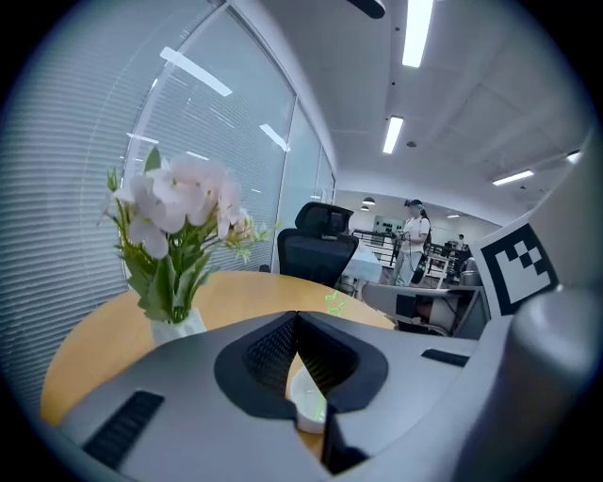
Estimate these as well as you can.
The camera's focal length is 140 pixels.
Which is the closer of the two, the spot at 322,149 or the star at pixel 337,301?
The star at pixel 337,301
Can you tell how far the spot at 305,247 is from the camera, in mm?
779 mm
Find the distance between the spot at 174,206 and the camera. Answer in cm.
6.7 cm
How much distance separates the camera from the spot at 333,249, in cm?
81.5 cm
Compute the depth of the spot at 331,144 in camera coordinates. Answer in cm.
270.3 cm
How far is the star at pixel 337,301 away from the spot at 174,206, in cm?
62.7 cm
